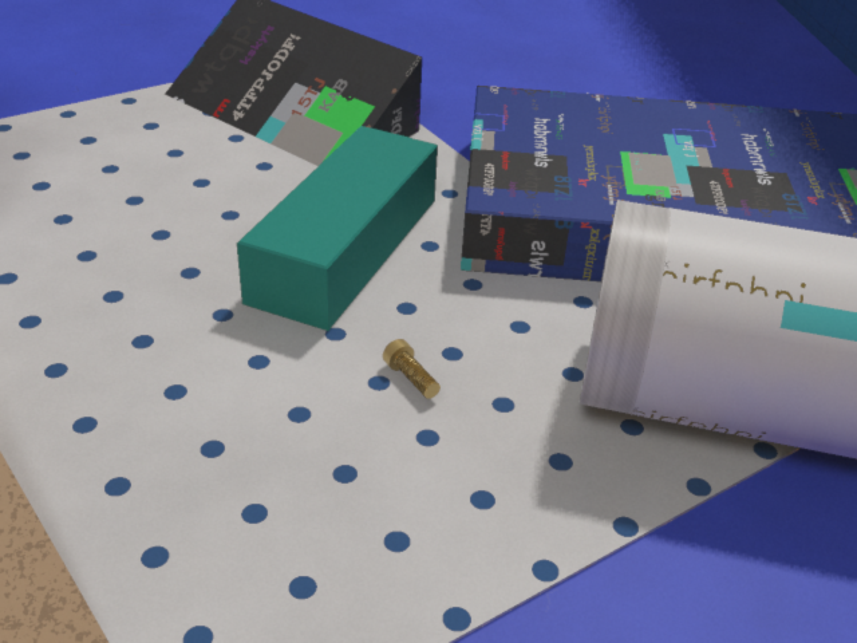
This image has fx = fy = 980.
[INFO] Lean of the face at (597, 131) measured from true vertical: 90°
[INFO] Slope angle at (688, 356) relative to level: 72°
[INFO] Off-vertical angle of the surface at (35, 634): 73°
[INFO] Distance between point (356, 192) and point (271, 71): 0.123 meters
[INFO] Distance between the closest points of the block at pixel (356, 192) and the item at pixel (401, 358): 0.024 meters
